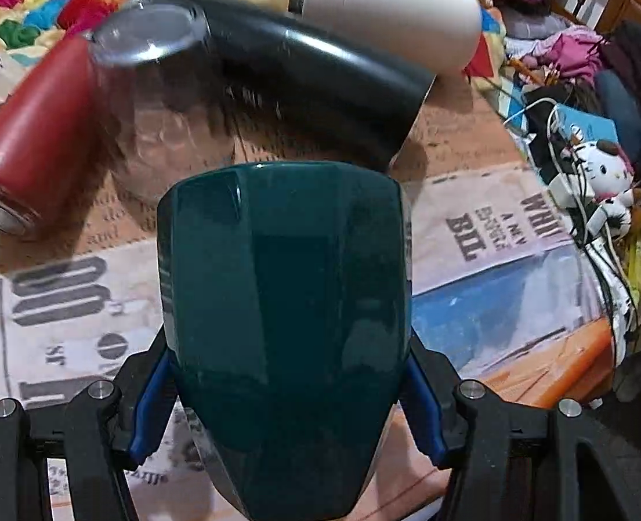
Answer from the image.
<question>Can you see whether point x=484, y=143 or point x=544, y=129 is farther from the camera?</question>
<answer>I'd go with point x=544, y=129.</answer>
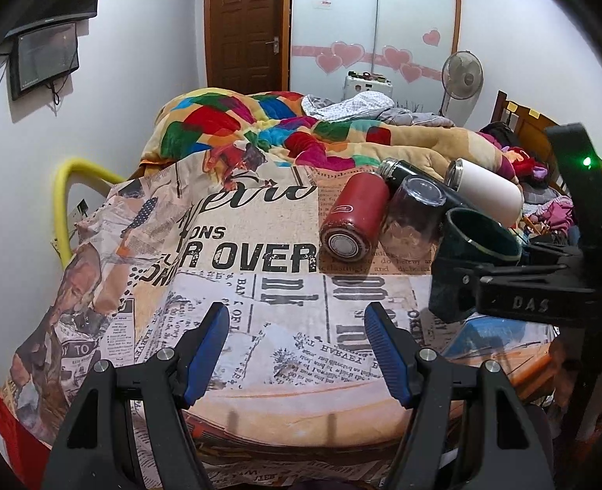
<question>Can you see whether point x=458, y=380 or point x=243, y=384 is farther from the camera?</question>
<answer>I'd go with point x=243, y=384.</answer>
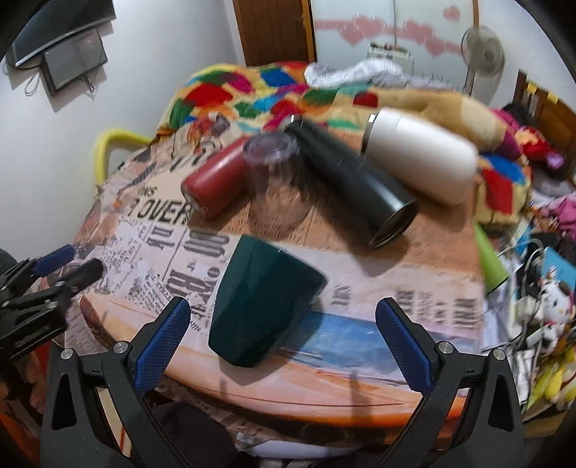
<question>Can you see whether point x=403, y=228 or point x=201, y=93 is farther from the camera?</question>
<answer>I'd go with point x=201, y=93.</answer>
